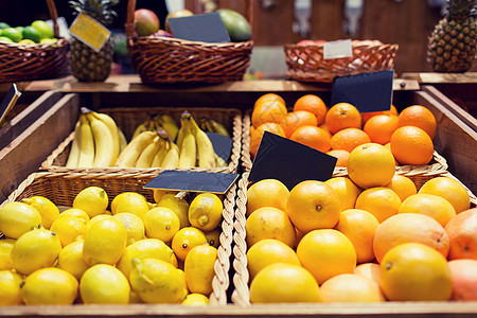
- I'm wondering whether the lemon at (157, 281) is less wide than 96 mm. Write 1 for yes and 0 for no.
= 1
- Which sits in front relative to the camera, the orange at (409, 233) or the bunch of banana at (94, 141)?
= orange
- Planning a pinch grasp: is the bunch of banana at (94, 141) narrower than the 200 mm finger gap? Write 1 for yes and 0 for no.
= 1
